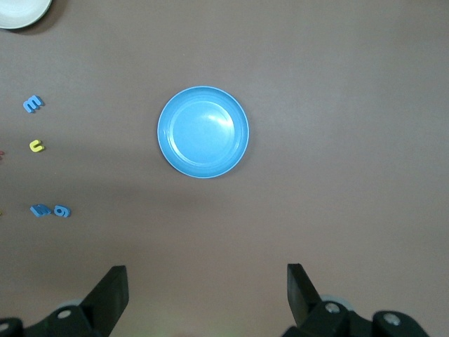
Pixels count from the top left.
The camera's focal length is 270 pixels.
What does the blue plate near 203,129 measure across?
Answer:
197 mm.
